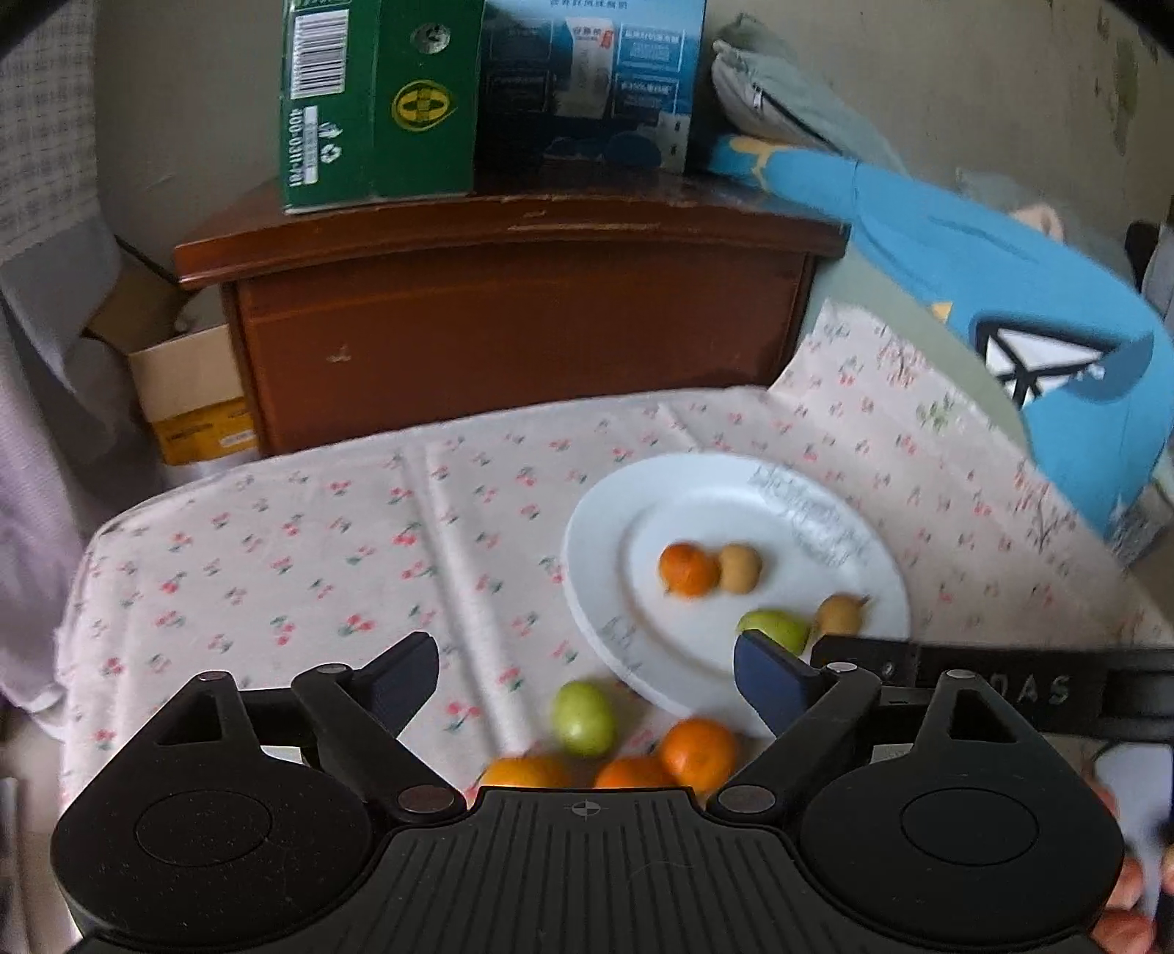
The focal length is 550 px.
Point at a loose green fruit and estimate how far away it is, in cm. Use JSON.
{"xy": [582, 718], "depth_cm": 21.4}
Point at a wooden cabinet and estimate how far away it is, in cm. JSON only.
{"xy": [513, 323], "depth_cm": 35.8}
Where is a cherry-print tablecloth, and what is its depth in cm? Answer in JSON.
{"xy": [293, 543], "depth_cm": 29.5}
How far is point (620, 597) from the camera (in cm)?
28.0
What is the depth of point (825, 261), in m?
0.421
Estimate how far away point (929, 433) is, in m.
0.349
